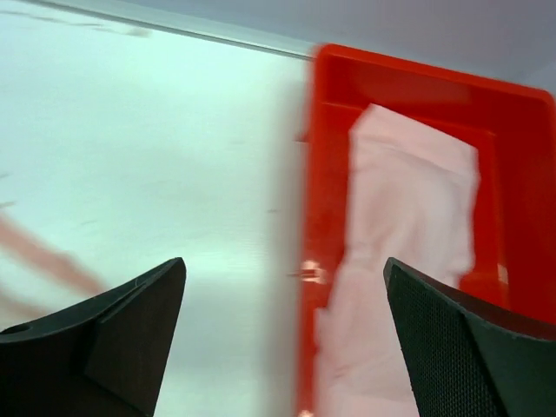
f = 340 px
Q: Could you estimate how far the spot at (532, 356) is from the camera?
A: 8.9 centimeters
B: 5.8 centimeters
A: B: 5.8 centimeters
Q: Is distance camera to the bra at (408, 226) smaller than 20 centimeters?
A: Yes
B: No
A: B: No
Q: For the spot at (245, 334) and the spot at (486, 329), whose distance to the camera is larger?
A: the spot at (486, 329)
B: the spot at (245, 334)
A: B: the spot at (245, 334)
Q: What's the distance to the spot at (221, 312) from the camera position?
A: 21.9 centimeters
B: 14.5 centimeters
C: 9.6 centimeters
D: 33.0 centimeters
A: D: 33.0 centimeters
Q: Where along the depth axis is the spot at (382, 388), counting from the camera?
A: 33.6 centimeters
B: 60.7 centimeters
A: A: 33.6 centimeters
